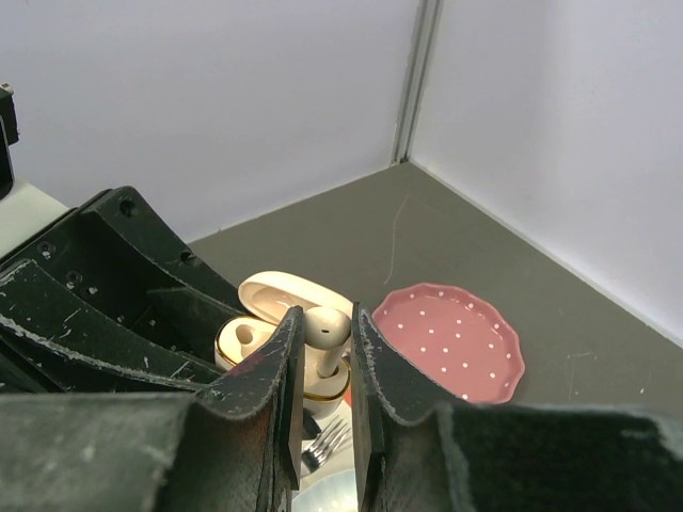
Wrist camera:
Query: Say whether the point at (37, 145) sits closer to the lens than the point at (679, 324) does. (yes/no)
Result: yes
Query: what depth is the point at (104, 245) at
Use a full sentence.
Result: From the viewpoint of this photo, the point at (104, 245) is 17.5 centimetres away.
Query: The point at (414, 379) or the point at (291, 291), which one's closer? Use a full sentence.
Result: When the point at (291, 291) and the point at (414, 379) are compared by distance to the camera, the closer is the point at (414, 379).
